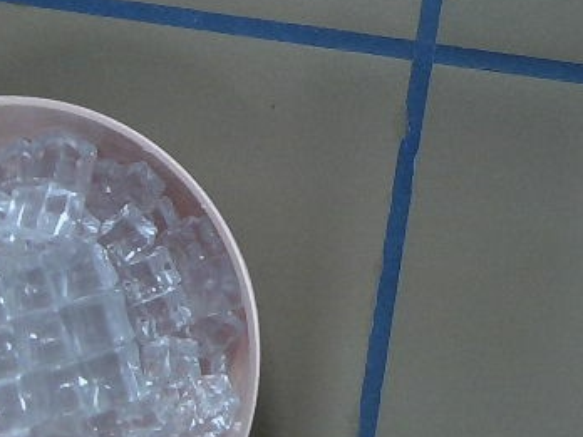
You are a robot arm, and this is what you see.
Tell me the distance from the viewpoint to the spot at (10, 79). [mm]
Roughly 419 mm

What's the z-distance of the spot at (32, 89) from the camera (mm)?
Roughly 417 mm

Report the point-to-point distance between the spot at (98, 126) and the spot at (273, 24). [mm]
Roughly 123 mm

Report the depth value at the spot at (20, 139). [mm]
Roughly 352 mm

Report the depth value at the spot at (98, 126). [mm]
Roughly 316 mm

Checking: how far is the spot at (273, 24) from my camera right now (mm)?
Roughly 397 mm

